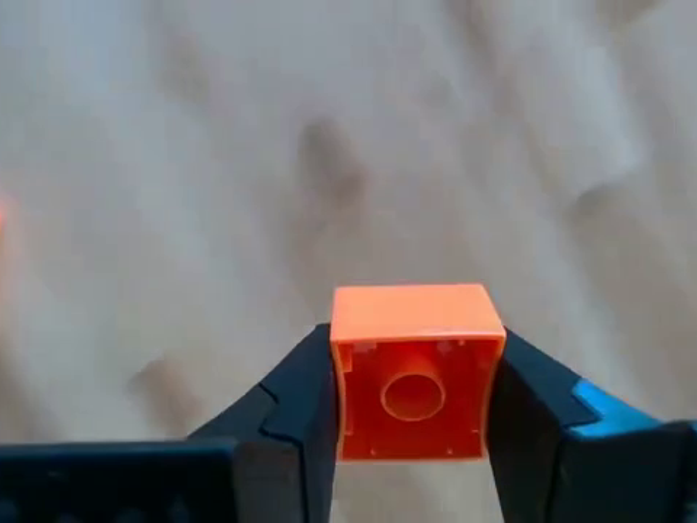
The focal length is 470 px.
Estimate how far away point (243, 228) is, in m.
0.184
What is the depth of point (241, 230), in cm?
18.4
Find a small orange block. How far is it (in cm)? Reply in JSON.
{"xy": [416, 333], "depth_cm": 8.6}
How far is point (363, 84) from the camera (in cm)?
17.7
